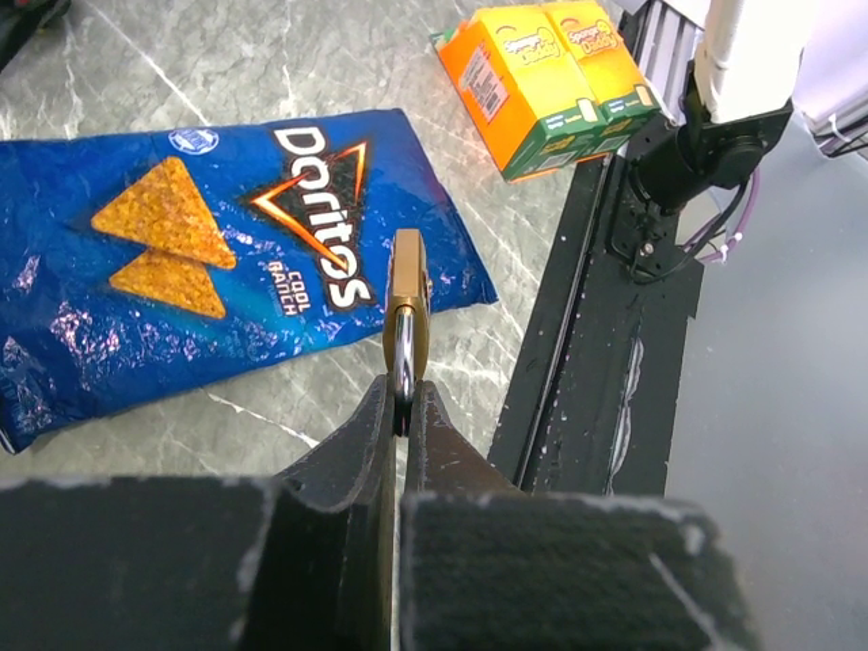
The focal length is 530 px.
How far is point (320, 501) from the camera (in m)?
0.069
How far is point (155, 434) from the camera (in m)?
0.308
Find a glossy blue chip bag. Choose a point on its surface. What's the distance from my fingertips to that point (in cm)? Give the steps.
Where the fingertips would meet: at (411, 392), depth: about 14.9 cm
Glossy blue chip bag: at (137, 304), depth: about 29.2 cm
Forward = object depth - fingertip depth = 29.2 - 14.9 = 14.3 cm
Right of the fingertips: about -15.7 cm
Down from the fingertips: about -3.1 cm
Total distance = sqrt(forward^2 + right^2 + down^2) = sqrt(14.3^2 + (-15.7)^2 + (-3.1)^2) = 21.5 cm
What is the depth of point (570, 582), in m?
0.032
